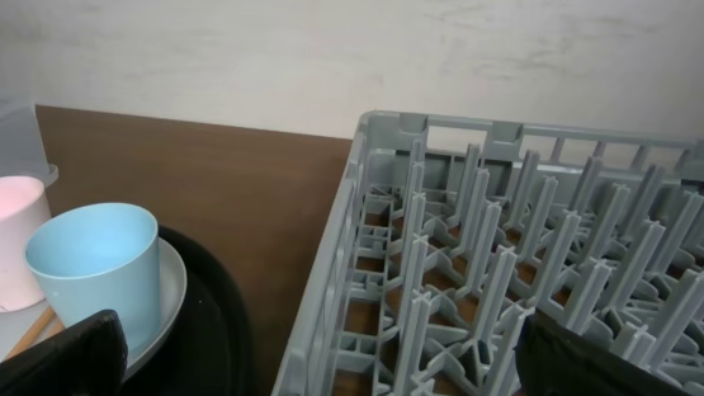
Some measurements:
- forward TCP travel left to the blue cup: 17.0 centimeters
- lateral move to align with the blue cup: 16.1 centimeters to the left
